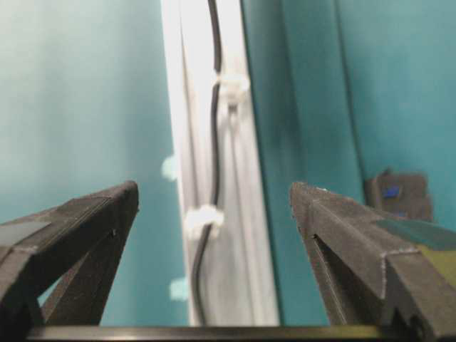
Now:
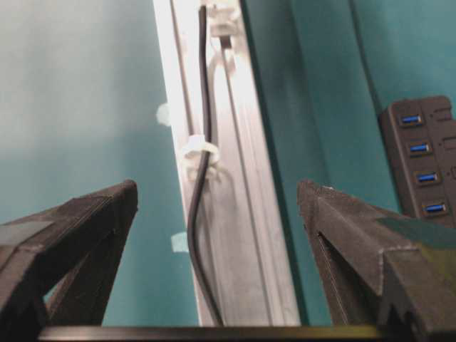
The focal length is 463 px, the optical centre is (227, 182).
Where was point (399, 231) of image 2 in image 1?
on the gripper
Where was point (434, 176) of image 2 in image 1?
hidden
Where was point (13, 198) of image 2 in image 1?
hidden
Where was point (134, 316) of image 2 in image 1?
out of view
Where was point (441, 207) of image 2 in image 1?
hidden
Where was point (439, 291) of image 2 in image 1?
on the gripper
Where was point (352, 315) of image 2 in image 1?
on the gripper
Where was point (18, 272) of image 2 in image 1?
on the gripper
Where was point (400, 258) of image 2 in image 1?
on the gripper
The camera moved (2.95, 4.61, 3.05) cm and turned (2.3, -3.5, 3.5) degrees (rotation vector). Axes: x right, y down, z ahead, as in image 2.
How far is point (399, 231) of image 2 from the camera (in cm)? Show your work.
Match in image 1: it moves with the camera, so can't triangulate
Estimated depth ~ 9.3 cm
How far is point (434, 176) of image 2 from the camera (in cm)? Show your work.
Match in image 1: hidden, so can't triangulate
Estimated depth ~ 31.0 cm
